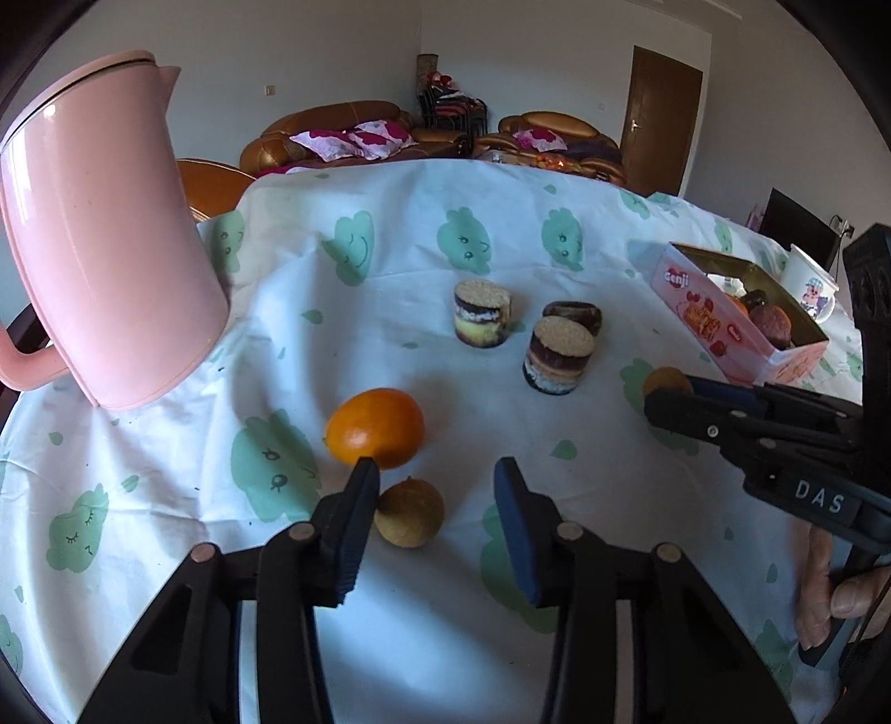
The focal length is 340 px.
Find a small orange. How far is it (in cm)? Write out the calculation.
Position in the image: (378, 423)
Edge pixels: (326, 428), (424, 428)
Size in the image = 424 - 326 = 98 px
Physical size ≈ 4.0 cm
Distance from the camera = focal length × physical size / size in the image = 340 × 4.0 / 98 = 13.9 cm
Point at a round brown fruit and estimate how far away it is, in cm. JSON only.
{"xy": [410, 514], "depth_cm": 11.1}
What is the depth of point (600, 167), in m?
2.527
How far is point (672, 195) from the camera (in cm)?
311.3
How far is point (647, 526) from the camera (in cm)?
12.2
